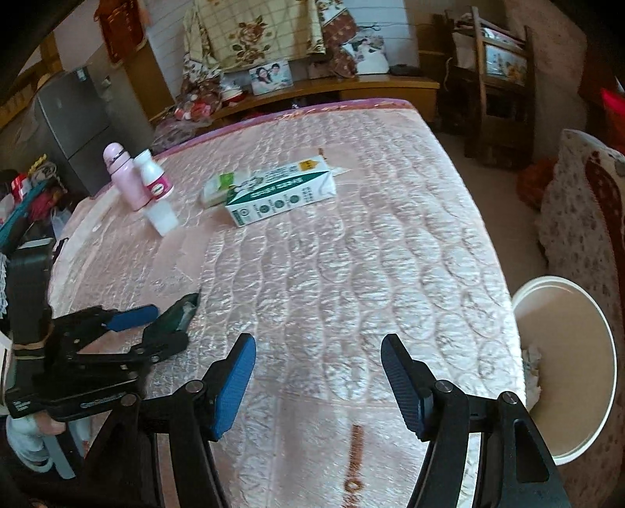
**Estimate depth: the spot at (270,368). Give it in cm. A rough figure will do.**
16cm.

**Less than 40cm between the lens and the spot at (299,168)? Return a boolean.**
True

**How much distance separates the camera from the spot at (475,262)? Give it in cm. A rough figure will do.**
Approximately 18cm.

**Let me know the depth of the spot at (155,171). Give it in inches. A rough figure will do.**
Roughly 14in.

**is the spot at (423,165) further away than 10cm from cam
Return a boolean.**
True

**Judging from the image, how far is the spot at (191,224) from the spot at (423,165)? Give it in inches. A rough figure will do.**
I'd say 13in.

